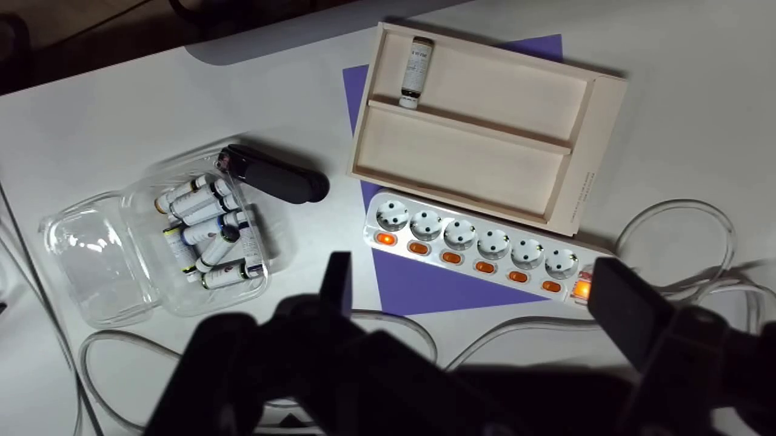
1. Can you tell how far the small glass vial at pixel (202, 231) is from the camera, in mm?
572mm
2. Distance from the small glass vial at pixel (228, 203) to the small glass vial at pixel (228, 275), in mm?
99mm
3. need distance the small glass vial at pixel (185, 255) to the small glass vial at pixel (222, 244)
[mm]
54mm
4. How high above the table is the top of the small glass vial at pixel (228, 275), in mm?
19mm
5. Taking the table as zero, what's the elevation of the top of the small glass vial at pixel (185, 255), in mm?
26mm
